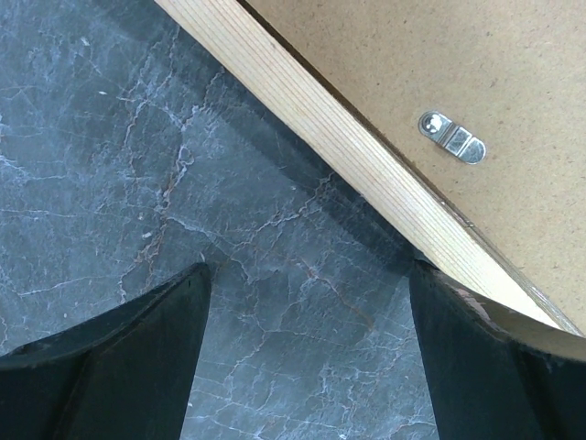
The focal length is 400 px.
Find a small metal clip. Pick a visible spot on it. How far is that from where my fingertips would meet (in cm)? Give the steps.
Where the fingertips would meet: at (308, 270), depth ≈ 14.9 cm
Small metal clip: at (451, 137), depth ≈ 12.0 cm
Ahead = object depth - fingertip depth = 12.0 - 14.9 = -2.9 cm
Right of the fingertips ≈ 4.4 cm
Down from the fingertips ≈ -4.4 cm
Distance = √(ahead² + right² + down²) = √((-2.9)² + 4.4² + (-4.4)²) = 6.9 cm
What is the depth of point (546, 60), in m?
0.113
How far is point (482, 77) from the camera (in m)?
0.115
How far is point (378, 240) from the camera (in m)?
0.147
